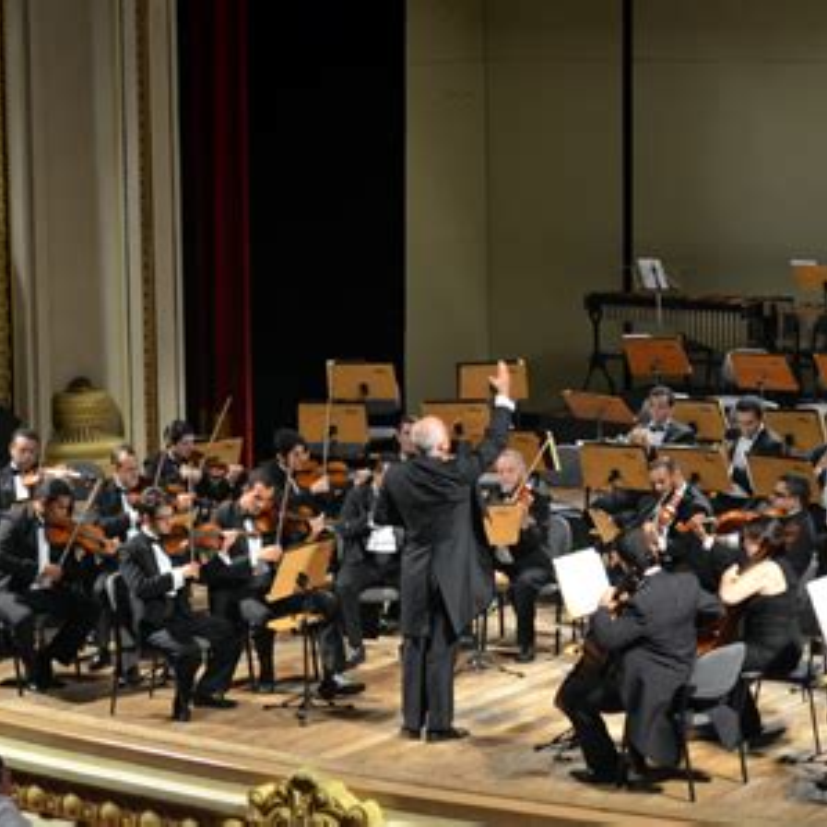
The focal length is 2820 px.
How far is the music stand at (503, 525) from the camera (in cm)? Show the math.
Edges: (506, 503), (506, 547)
Actual span ≈ 21.0 cm
Apparent span = 547 - 503 = 44 px
Depth = focal length * actual span / apparent span = 2820 * 21.0 / 44 = 1345.9 cm
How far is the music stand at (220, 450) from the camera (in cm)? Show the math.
Edges: (196, 447), (243, 447)
Actual span ≈ 25.3 cm
Apparent span = 243 - 196 = 47 px
Depth = focal length * actual span / apparent span = 2820 * 25.3 / 47 = 1518.0 cm
